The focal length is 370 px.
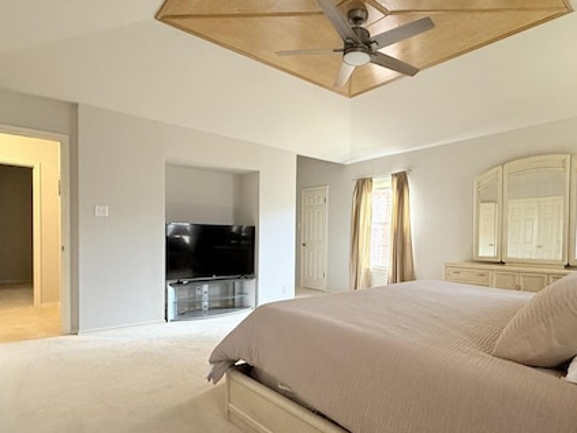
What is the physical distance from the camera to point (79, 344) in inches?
148

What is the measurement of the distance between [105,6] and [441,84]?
3020 mm

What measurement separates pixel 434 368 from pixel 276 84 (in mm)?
3750

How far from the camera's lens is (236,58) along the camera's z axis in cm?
385

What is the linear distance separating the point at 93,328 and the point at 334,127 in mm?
3810

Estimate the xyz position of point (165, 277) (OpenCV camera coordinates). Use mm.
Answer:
(-1453, 777, 4760)

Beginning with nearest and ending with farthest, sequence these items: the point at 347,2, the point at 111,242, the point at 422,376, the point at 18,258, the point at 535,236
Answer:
the point at 422,376
the point at 347,2
the point at 535,236
the point at 111,242
the point at 18,258

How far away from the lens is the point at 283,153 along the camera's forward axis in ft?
18.8

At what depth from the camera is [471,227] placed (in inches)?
176

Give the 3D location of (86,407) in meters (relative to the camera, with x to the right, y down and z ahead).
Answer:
(-1.22, 1.19, 2.40)

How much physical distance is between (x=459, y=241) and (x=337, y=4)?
10.4 feet

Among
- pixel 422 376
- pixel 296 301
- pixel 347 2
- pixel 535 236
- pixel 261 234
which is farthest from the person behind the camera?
pixel 261 234

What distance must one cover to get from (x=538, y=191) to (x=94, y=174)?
4804mm

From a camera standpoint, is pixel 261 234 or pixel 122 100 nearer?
pixel 122 100

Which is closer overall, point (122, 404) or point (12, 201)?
point (122, 404)

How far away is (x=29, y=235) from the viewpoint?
8.25 m

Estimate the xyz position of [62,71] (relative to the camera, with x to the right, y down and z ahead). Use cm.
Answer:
(-200, -129, 384)

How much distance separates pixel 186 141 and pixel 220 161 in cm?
48

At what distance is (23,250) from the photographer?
8.16m

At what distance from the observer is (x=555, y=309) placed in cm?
105

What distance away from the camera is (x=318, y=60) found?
380 centimetres

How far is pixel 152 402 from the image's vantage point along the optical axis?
2.43 m
